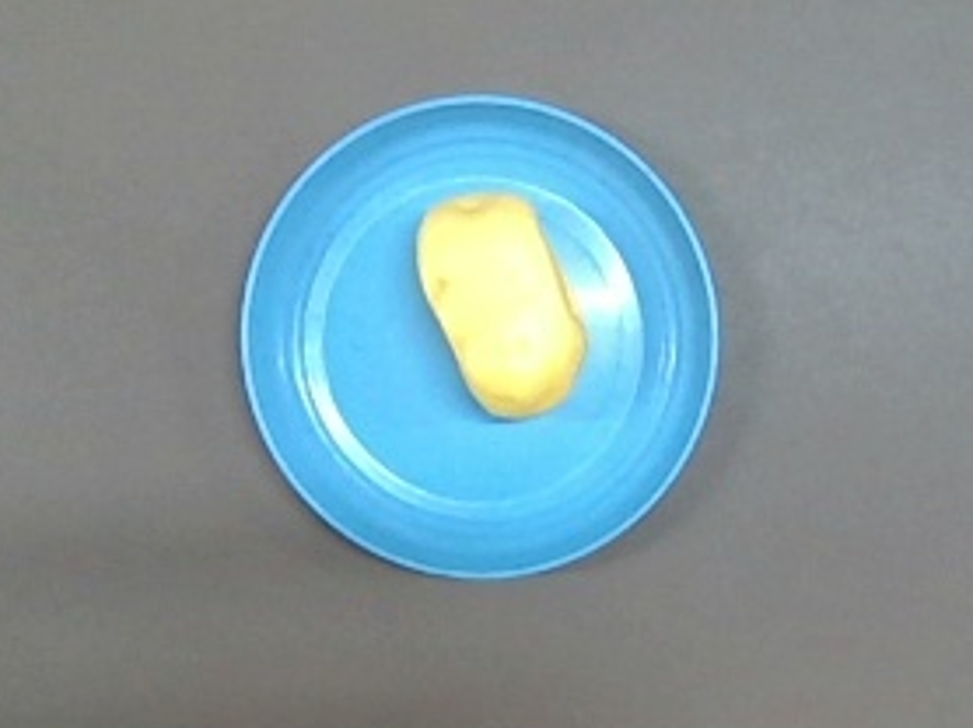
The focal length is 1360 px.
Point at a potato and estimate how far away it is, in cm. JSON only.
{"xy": [502, 299], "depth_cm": 52.8}
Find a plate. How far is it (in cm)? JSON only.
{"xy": [621, 467], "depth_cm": 57.3}
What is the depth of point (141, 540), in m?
0.593
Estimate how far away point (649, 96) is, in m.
0.564
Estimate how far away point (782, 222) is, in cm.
57.1
